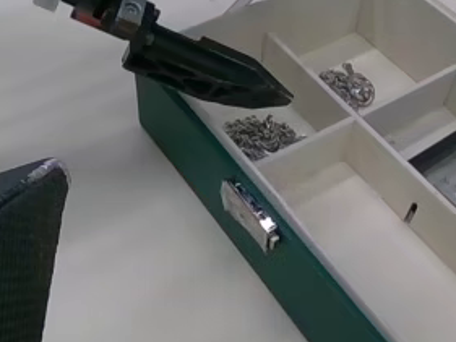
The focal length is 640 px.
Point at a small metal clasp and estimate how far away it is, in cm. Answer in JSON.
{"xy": [240, 205], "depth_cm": 27.4}
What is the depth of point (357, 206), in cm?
33.2
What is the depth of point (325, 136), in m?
0.325
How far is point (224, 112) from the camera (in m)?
0.372
